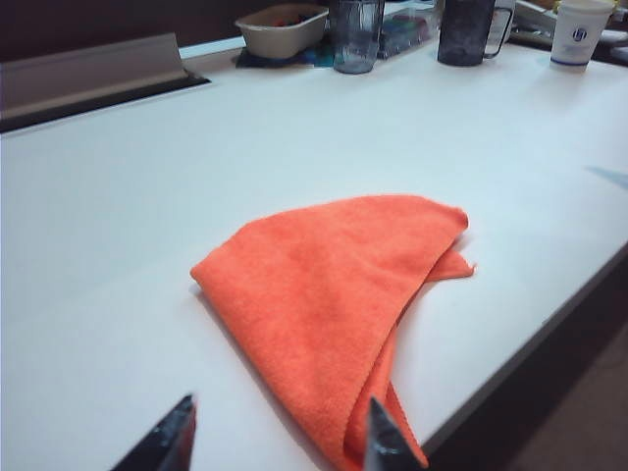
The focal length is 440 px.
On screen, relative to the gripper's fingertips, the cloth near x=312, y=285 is higher.
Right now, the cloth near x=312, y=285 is 7.4 in from the gripper tips.
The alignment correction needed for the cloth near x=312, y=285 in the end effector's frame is 0.1 in to the right and 3.3 in down.
